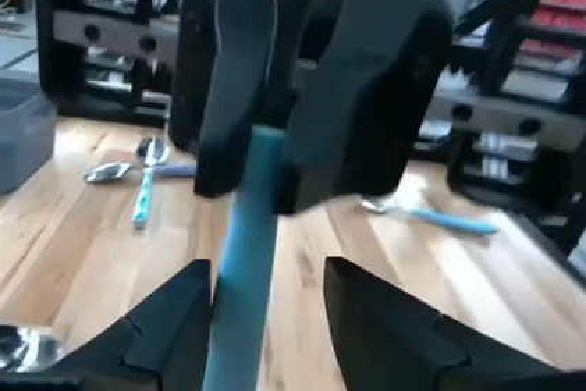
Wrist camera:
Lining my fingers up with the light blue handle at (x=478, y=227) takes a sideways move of 10 in to the right.
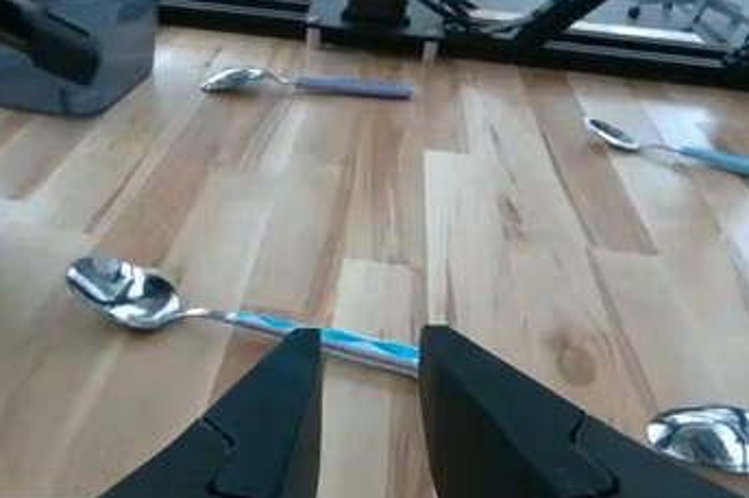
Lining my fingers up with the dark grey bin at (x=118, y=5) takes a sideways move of 6 in to the left.
